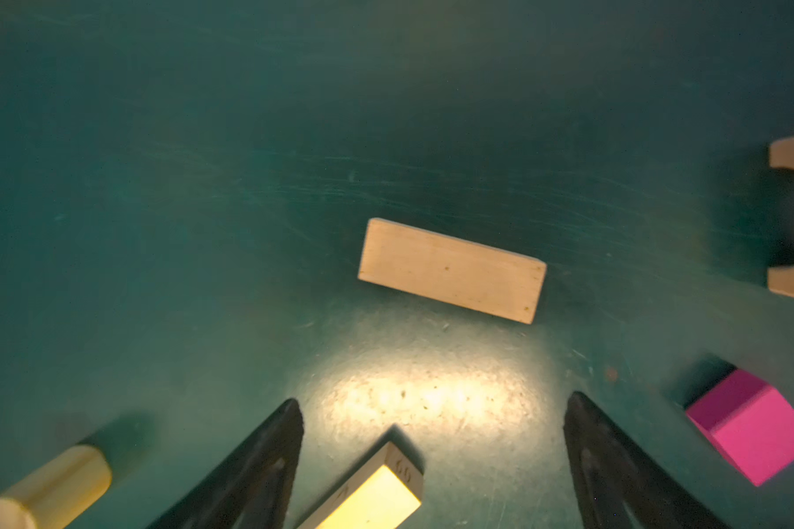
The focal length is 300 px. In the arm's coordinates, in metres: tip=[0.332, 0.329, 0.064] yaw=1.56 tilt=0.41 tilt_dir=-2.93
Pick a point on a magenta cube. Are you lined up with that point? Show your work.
Magenta cube: at (748, 421)
Going straight down, the gripper lands at: (433, 351)
Gap right in the picture ~ 0.127 m
Gap up in the picture ~ -0.020 m
Picture right, in the arm's axes = (cos(yaw), sin(yaw)) = (cos(1.56), sin(1.56)) = (0.011, 1.000)
Picture up, in the arm's axes = (-sin(yaw), cos(yaw)) = (-1.000, 0.011)
Move = gap right * picture right + gap up * picture up = 0.127 * (0.011, 1.000) + (-0.020) * (-1.000, 0.011) = (0.021, 0.127) m
New position = tip + move = (0.332, 0.329) + (0.021, 0.127) = (0.353, 0.456) m
Length of the move = sqrt(0.021**2 + 0.127**2) = 0.129 m
Lined up (within 0.02 m)? 0.129 >= 0.02, so no
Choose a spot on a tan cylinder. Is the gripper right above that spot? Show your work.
Tan cylinder: at (84, 483)
Going straight down, the gripper lands at: (433, 351)
Gap right in the picture ~ -0.174 m
Gap up in the picture ~ -0.064 m
Picture right, in the arm's axes = (cos(yaw), sin(yaw)) = (cos(1.56), sin(1.56)) = (0.011, 1.000)
Picture up, in the arm's axes = (-sin(yaw), cos(yaw)) = (-1.000, 0.011)
Move = gap right * picture right + gap up * picture up = -0.174 * (0.011, 1.000) + (-0.064) * (-1.000, 0.011) = (0.062, -0.175) m
New position = tip + move = (0.332, 0.329) + (0.062, -0.175) = (0.394, 0.154) m
Length of the move = sqrt(0.062**2 + (-0.175)**2) = 0.186 m
Lined up (within 0.02 m)? 0.186 >= 0.02, so no
